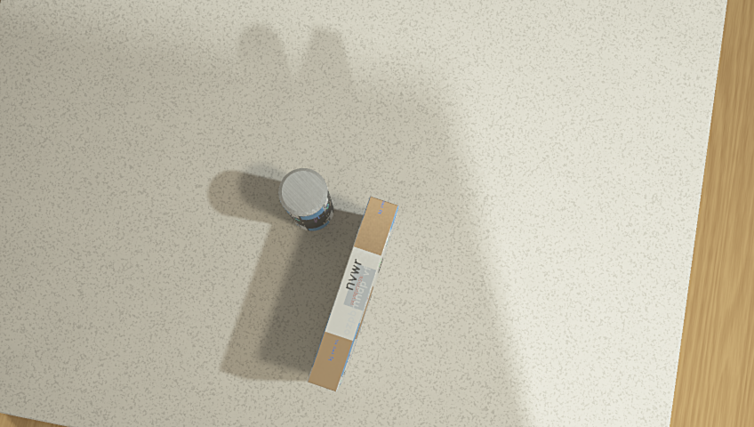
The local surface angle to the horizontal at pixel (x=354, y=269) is 0°.
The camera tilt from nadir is 8°.
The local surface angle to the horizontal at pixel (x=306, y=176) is 1°.
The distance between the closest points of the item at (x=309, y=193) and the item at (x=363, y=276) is 2 in.
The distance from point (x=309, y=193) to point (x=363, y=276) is 4 in.
